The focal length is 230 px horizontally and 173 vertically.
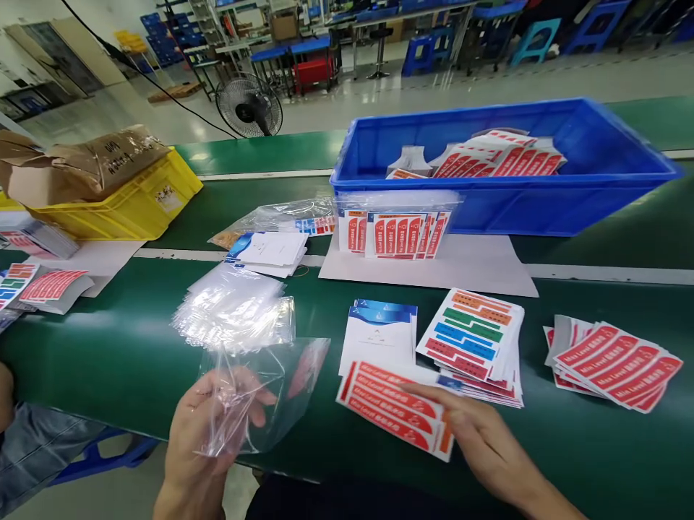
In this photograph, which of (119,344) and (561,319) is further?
(119,344)

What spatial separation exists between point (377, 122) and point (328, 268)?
50.2 centimetres

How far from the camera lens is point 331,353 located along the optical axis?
352 millimetres

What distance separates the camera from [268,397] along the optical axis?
18.9 centimetres

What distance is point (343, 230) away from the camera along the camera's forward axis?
464mm

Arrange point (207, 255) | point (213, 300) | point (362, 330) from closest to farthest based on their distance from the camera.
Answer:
point (362, 330), point (213, 300), point (207, 255)

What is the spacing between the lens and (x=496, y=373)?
0.306 metres

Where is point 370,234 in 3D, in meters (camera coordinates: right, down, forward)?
(0.041, -0.062, 0.442)

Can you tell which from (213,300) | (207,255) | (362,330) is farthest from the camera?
(207,255)

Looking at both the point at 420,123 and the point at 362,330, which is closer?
the point at 362,330

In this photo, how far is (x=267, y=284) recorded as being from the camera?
1.467ft

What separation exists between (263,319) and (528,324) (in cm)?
43.3

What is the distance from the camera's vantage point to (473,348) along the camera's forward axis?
323 mm

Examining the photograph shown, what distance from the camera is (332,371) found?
1.094 ft

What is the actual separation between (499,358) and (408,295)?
0.169 metres

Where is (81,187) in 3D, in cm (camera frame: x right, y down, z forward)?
(-57.7, -21.0, 41.8)

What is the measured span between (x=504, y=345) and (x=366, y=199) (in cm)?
34.9

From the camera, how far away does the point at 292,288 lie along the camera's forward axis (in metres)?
0.444

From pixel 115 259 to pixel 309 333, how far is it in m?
0.626

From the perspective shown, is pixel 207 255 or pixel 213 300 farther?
pixel 207 255

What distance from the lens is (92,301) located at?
0.461m

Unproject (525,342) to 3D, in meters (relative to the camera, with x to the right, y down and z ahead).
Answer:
(0.262, 0.164, 0.379)

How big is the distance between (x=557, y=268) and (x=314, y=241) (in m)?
0.458
